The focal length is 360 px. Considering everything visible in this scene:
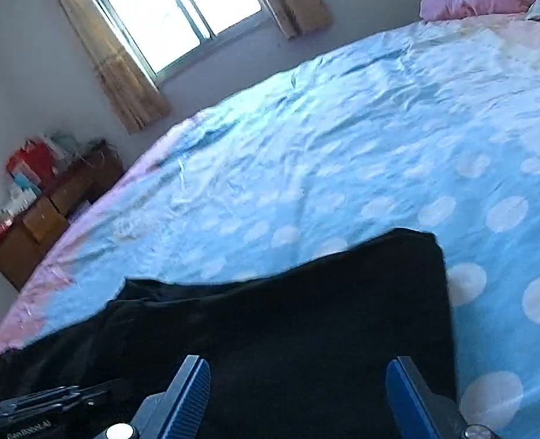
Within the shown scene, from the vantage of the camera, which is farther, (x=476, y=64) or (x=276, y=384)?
(x=476, y=64)

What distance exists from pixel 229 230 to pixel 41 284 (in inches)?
21.13

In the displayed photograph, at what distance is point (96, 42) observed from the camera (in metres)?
2.122

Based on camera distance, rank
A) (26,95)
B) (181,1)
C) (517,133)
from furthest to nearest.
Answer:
(26,95), (181,1), (517,133)

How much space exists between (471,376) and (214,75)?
2.483 meters

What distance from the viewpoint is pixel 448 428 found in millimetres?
66

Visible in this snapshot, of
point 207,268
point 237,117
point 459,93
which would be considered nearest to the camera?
point 207,268

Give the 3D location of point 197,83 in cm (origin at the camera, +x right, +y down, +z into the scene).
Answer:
(-51.7, -96.9, 235.8)

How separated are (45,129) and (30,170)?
0.565 meters

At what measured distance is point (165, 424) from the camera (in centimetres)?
7.5

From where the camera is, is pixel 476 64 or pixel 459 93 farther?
pixel 476 64

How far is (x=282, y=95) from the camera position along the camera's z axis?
36.83 inches

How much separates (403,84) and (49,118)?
9.737 ft

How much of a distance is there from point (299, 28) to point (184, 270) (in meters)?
2.007

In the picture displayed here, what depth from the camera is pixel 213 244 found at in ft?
1.318

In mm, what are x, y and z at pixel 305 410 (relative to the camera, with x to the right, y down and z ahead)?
(17, 93, 155)

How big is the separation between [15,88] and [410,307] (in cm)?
343.8

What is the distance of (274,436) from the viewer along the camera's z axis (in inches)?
6.06

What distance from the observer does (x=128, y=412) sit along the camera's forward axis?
22.5 cm

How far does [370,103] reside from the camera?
0.518 m

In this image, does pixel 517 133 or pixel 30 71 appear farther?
pixel 30 71

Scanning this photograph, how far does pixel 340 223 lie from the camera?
11.62 inches

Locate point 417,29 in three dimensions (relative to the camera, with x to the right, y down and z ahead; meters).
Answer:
(0.472, -0.658, 1.003)
